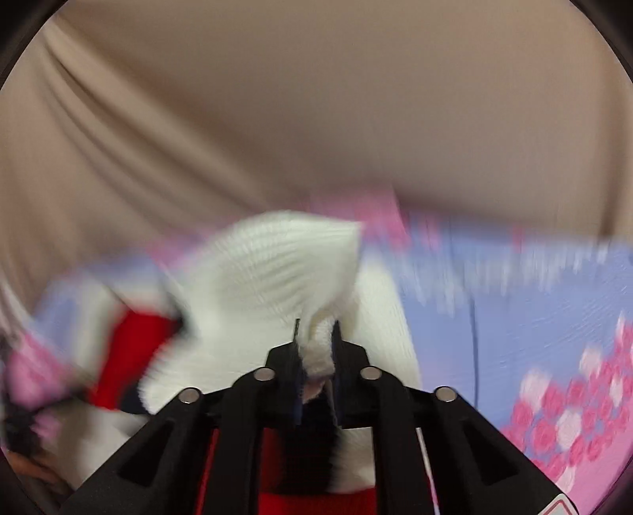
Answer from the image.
**Is the surface at (361, 100) out past 80mm from the camera?**
Yes.

**How far apart, point to point, are the surface at (361, 100) and the surface at (486, 143)?**
139mm.

**How far does the surface at (490, 140) lie from the point of view of this shot?**
184mm.

**Camera distance of the surface at (194, 130)?**
233mm.

**Is the surface at (179, 152) or is the surface at (470, 356) the farther one from the camera?**
The surface at (179, 152).

**I want to know how far the surface at (486, 143) is from the camera.**
188mm.

**Compute the depth of the surface at (389, 113) in camera coordinates.**
194mm.

